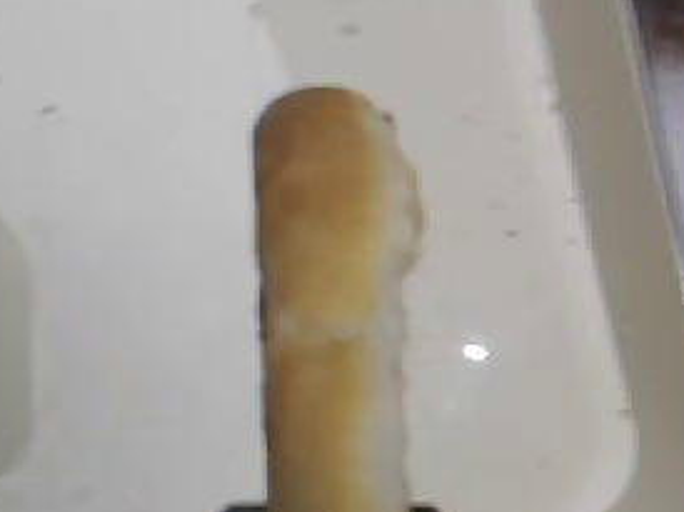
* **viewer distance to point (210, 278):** 11 in.
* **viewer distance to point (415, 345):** 12 in.
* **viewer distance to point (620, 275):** 13 in.
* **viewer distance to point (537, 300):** 13 in.
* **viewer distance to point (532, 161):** 12 in.
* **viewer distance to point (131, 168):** 11 in.
